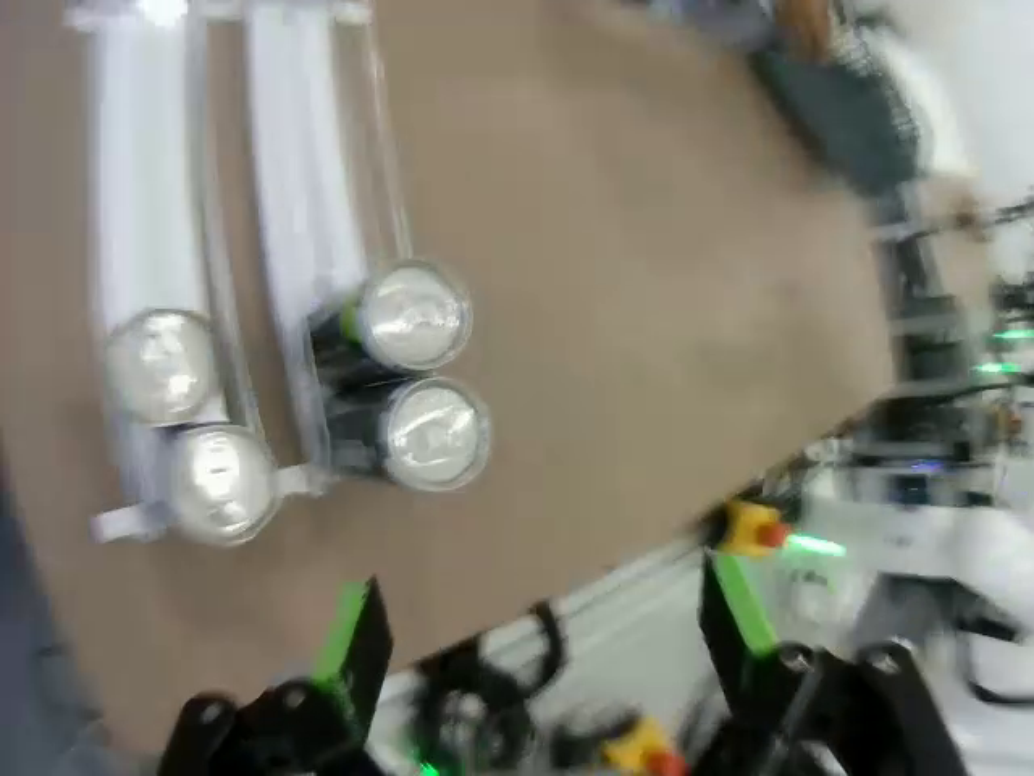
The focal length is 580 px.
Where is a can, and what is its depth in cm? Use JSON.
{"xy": [411, 432], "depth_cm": 26.5}
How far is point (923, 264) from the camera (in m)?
2.90
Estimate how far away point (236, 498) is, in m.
0.23
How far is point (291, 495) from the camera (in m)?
0.37
